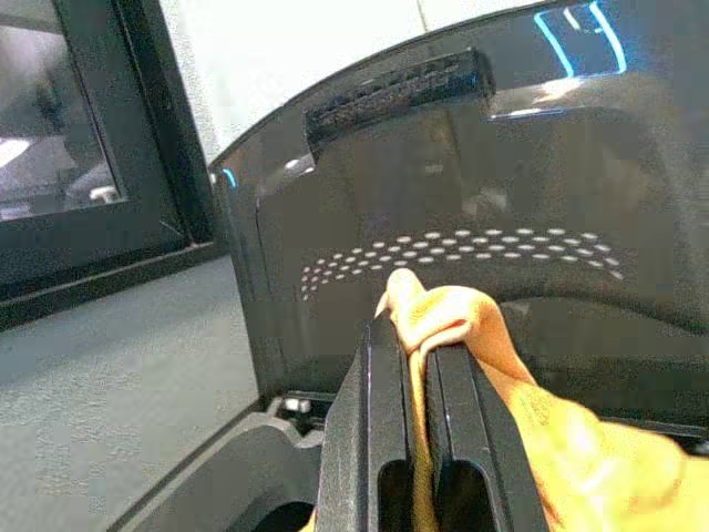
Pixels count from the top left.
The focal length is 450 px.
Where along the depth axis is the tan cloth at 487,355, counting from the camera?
About 9.5 centimeters
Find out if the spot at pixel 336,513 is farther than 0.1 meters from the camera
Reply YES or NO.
NO
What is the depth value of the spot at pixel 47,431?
About 46.5 centimeters
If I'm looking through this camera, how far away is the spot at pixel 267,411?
About 45.9 centimeters
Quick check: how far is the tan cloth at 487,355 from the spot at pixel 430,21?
About 45.8 centimeters
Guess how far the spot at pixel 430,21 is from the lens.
About 46.3 centimeters
